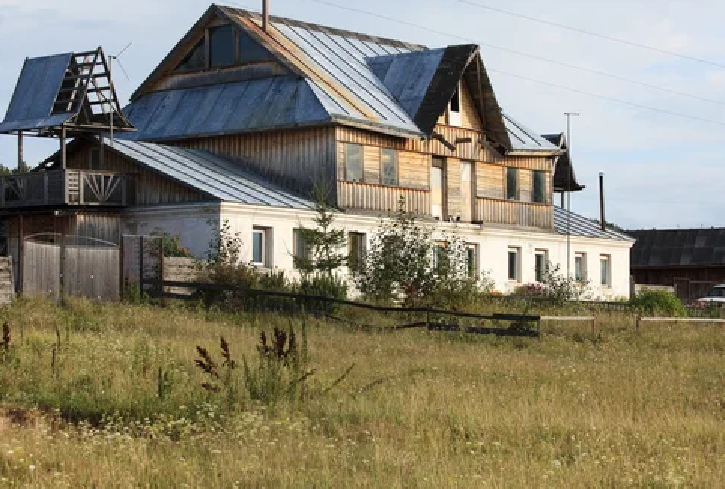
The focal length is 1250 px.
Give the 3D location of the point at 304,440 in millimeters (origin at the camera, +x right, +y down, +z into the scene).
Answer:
(-603, 2036, 13087)

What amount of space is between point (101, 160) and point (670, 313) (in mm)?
18057

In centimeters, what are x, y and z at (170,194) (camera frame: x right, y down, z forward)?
(-574, -149, 3748)

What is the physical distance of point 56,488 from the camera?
400 inches

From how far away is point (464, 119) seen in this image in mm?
46359

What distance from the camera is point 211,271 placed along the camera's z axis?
3311 centimetres

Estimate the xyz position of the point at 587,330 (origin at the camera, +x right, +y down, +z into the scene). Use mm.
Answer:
(5088, 1939, 28385)

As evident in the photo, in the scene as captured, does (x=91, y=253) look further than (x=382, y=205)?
No

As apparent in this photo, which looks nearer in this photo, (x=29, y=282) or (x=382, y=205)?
(x=29, y=282)

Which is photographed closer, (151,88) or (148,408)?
(148,408)

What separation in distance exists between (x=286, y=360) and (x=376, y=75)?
31898mm

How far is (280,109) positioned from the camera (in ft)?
137

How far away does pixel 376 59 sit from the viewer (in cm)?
4816

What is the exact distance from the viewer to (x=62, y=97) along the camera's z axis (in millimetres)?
38734

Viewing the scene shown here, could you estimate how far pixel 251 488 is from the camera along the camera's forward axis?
34.6 ft

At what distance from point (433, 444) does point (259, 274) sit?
865 inches

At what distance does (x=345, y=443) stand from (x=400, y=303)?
2151 cm

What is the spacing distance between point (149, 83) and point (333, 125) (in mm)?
10133

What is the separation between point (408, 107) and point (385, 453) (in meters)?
33.7

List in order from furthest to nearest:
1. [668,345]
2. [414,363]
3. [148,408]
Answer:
[668,345] → [414,363] → [148,408]

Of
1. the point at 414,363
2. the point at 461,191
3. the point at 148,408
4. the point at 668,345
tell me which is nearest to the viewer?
the point at 148,408

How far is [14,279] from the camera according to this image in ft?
95.7

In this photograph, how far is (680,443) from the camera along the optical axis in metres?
13.9
